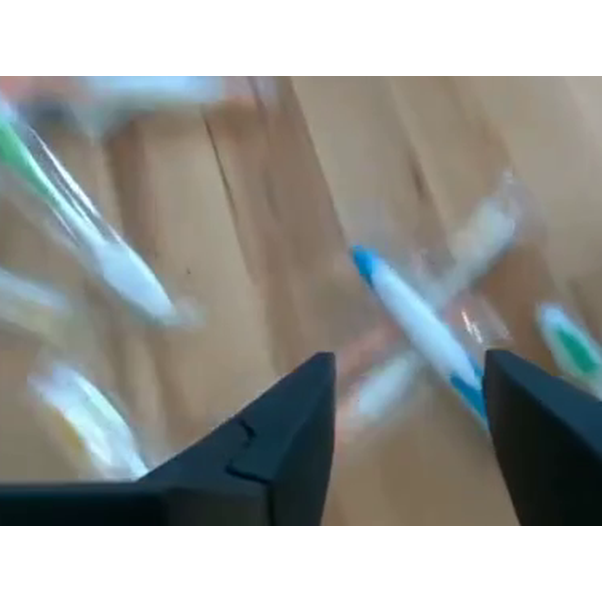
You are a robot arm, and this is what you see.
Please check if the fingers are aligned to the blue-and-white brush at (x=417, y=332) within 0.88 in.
No.
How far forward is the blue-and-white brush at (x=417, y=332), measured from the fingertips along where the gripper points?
Approx. 3.6 in.
